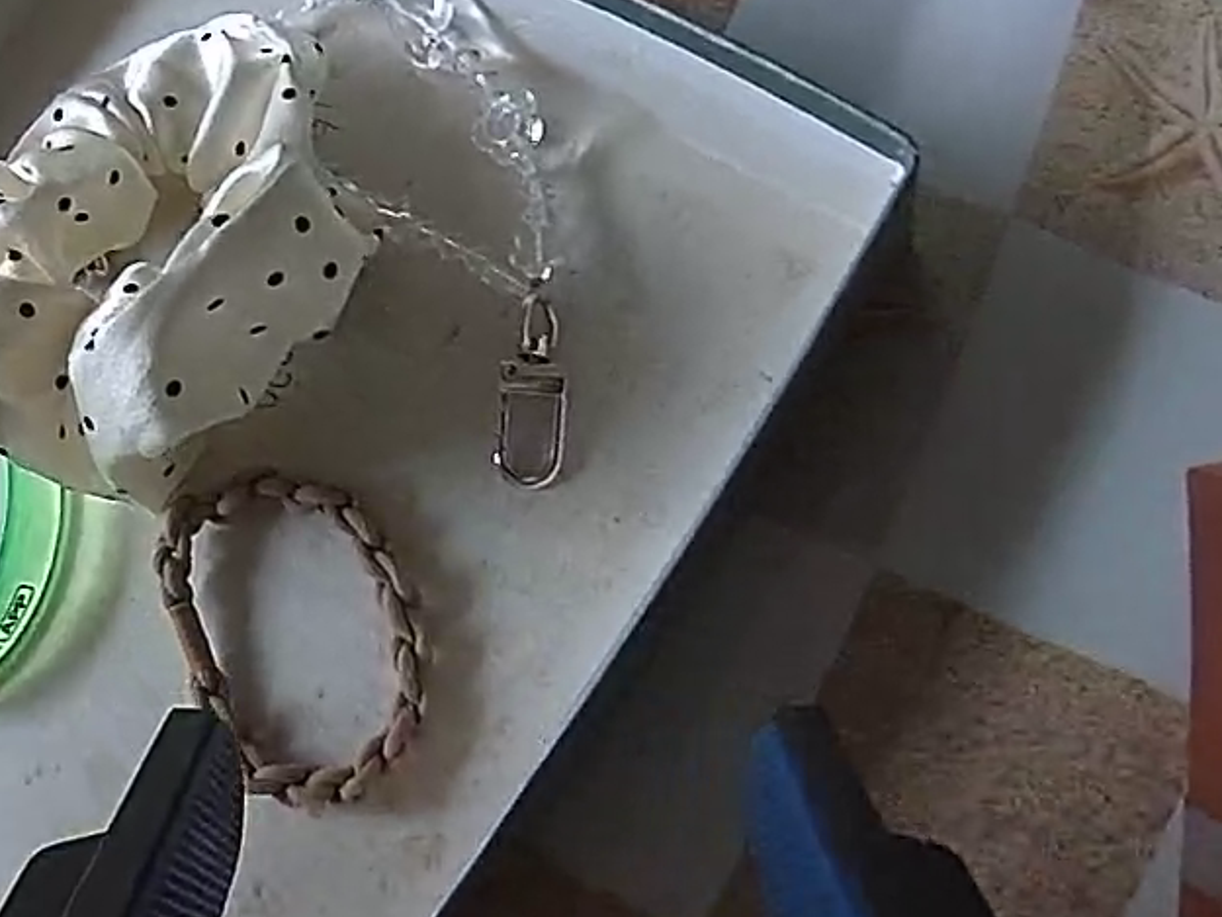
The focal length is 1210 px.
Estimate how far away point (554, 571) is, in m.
0.200
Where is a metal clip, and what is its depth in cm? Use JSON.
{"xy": [526, 448], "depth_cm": 20.5}
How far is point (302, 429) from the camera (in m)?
0.217
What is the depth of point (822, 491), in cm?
19.4
